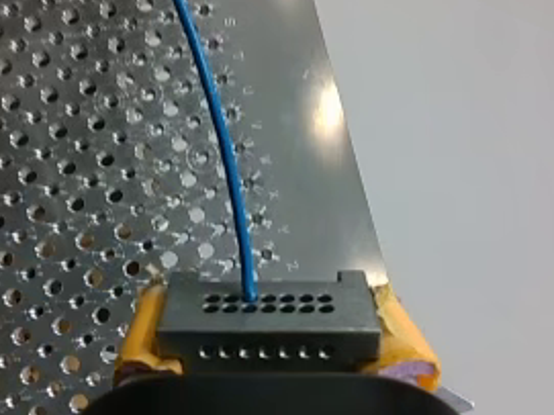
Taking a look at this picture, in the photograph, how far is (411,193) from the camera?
1.167 ft

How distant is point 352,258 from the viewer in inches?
13.10

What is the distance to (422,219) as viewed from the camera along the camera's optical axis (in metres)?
0.355

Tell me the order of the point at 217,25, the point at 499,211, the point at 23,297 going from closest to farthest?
the point at 23,297 → the point at 217,25 → the point at 499,211

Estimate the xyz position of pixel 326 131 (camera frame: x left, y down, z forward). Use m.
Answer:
(-0.027, -0.042, 0.340)

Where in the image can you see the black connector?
[270,321]

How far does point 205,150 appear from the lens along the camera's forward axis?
32.9 cm

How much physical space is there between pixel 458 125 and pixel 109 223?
206 millimetres

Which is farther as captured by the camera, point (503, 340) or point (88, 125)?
point (503, 340)

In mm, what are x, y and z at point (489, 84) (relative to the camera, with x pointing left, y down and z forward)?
(-124, -72, 368)

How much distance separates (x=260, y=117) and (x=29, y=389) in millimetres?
184

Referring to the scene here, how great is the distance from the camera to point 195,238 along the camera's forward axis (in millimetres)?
322

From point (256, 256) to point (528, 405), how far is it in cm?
17.8

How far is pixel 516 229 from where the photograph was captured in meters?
0.363

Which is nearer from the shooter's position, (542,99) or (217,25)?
(217,25)

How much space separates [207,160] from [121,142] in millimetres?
46

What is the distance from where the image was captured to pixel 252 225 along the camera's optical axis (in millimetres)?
328

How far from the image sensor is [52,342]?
12.03 inches
